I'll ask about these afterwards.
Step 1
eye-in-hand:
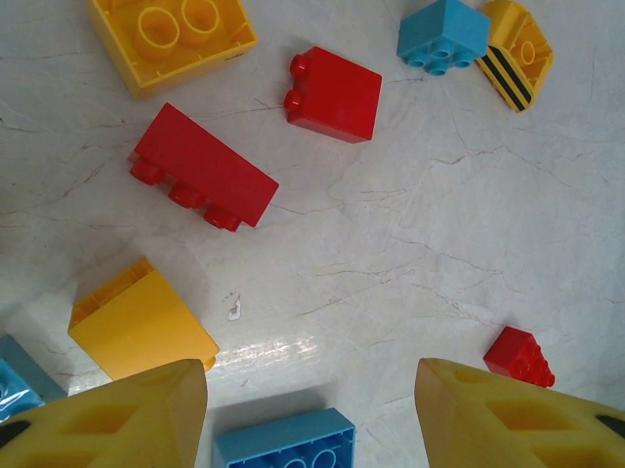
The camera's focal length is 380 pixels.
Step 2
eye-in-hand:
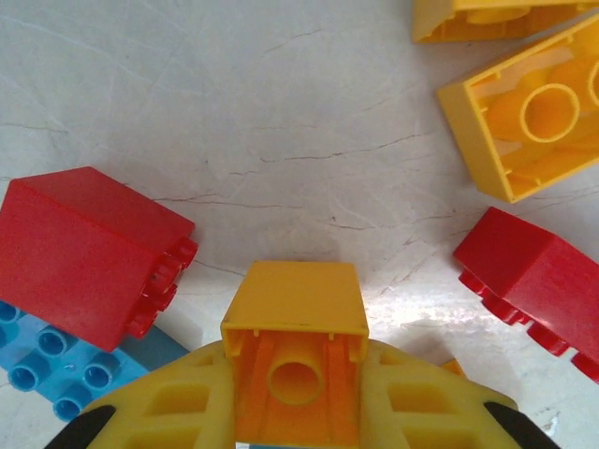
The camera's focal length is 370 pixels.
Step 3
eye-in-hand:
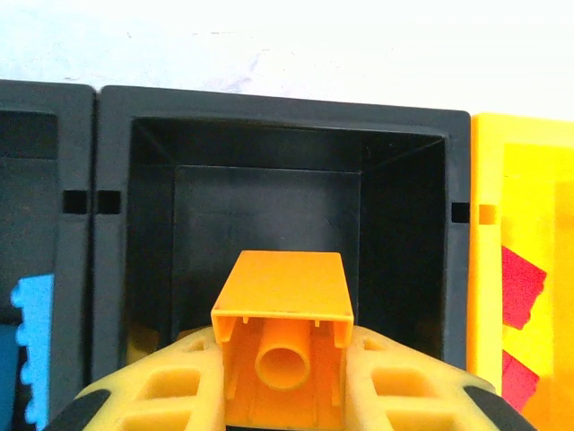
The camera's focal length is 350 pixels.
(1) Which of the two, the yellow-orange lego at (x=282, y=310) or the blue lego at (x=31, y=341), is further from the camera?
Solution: the blue lego
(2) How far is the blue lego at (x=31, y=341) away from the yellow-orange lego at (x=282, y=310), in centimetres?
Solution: 11.9 centimetres
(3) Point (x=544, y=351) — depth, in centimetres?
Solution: 20.2 centimetres
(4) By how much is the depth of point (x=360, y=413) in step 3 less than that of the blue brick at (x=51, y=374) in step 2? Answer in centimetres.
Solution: 5.7 centimetres
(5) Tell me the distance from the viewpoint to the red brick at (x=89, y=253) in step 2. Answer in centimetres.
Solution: 8.8 centimetres
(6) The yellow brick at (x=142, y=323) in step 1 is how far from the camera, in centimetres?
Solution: 12.4 centimetres
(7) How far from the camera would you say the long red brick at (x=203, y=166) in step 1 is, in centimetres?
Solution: 12.9 centimetres
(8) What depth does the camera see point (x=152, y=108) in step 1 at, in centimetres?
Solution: 14.9 centimetres
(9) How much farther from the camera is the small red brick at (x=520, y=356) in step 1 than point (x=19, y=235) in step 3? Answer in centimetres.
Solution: 8.4 centimetres
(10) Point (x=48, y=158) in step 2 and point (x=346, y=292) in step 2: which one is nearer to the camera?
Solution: point (x=346, y=292) in step 2
